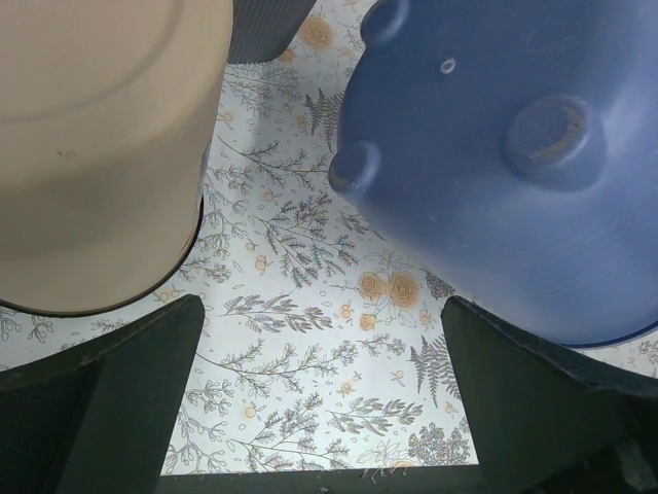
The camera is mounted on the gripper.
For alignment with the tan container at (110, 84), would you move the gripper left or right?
Left.
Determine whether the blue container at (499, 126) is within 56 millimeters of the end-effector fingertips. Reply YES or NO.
NO.
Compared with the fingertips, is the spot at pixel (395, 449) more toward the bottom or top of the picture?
Bottom.
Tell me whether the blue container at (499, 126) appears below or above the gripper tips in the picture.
Above.
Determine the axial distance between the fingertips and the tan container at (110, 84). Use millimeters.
33 millimeters.
